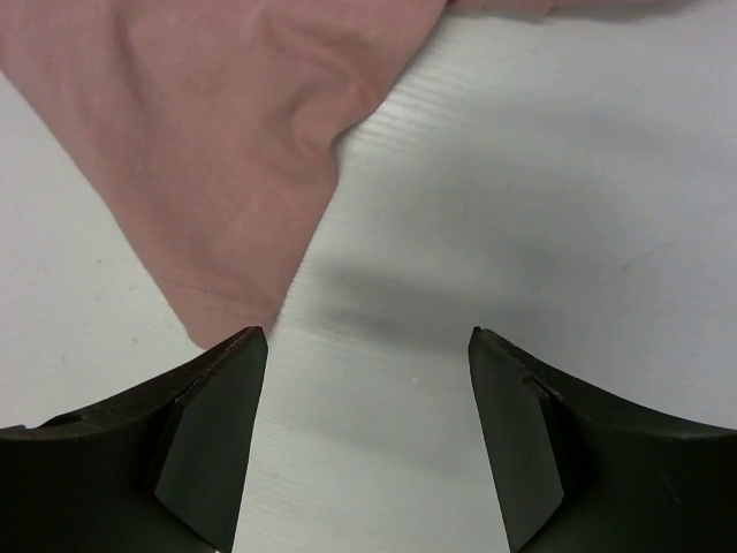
Tell me the distance from the camera to pixel (x=390, y=84). Answer: 16.5 centimetres
Please estimate how far the t-shirt at (x=197, y=138) lies from pixel (x=83, y=44). Answer: 5.4 centimetres
If I'm looking through this camera, how far away is the t-shirt at (x=197, y=138)? Answer: 17.9 centimetres
how far away is pixel (x=340, y=392) from pixel (x=24, y=168) Answer: 16.7 centimetres
What's the camera's distance to pixel (x=158, y=255)? Answer: 19.3 centimetres
